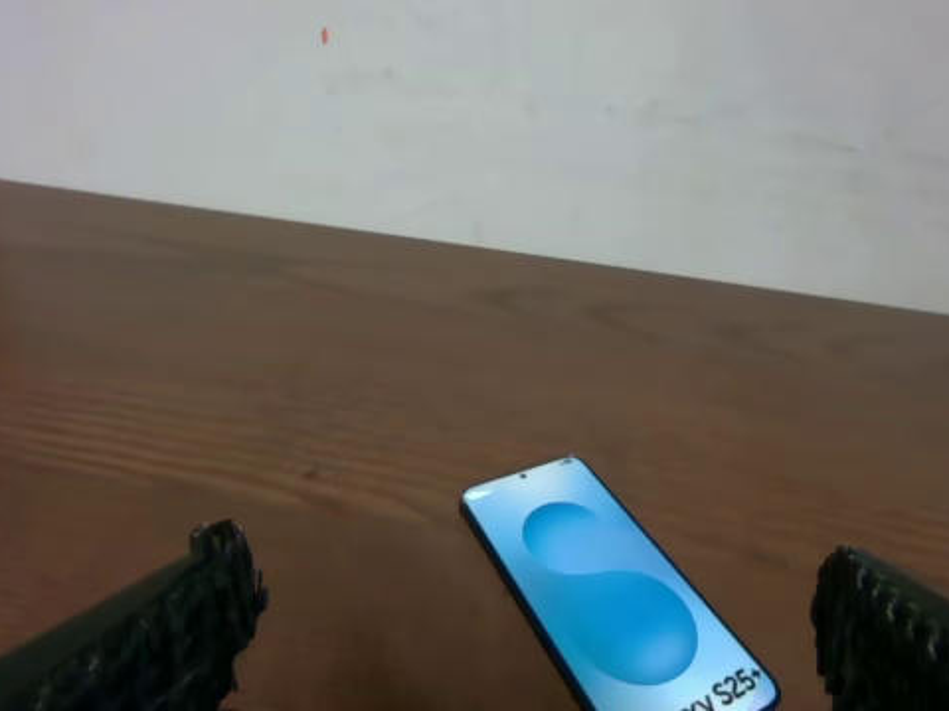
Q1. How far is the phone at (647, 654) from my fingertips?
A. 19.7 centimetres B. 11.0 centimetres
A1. A

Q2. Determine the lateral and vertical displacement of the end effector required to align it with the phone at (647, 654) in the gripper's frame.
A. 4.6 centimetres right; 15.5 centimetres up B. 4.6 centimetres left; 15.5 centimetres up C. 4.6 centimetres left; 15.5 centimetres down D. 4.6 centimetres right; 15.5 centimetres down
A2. D

